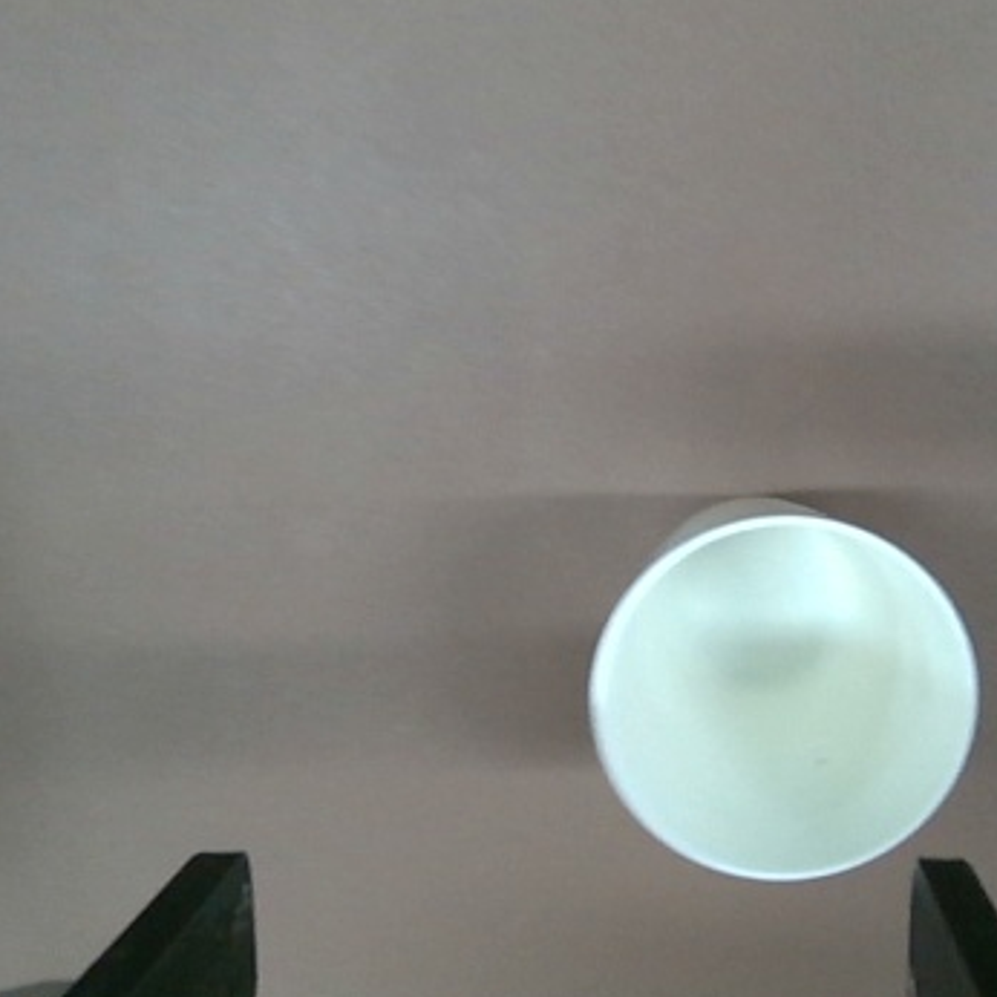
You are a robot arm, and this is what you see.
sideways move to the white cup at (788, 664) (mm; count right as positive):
47
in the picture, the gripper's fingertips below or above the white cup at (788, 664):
below
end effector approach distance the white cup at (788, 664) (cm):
14.4
